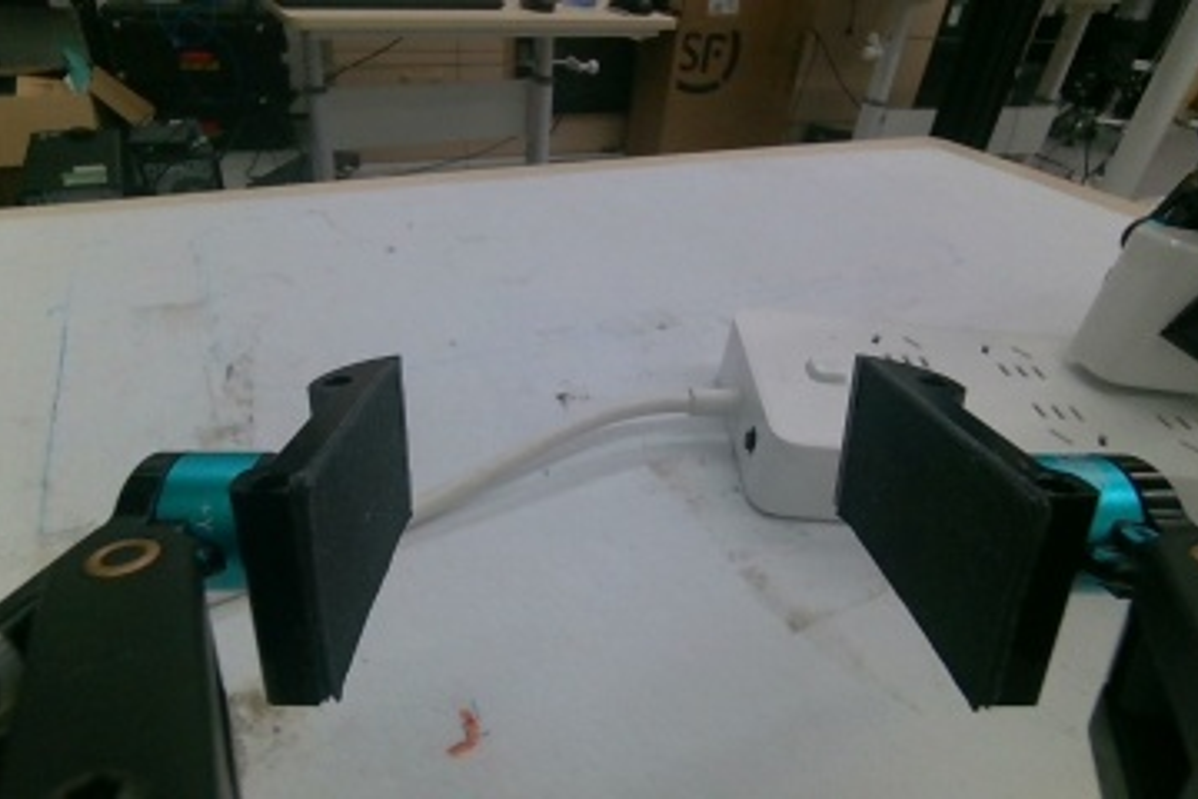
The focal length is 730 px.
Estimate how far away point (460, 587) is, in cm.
19.9
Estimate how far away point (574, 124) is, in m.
2.703
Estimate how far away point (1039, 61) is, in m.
2.262
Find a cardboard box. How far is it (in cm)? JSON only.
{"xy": [717, 71], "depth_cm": 249.6}
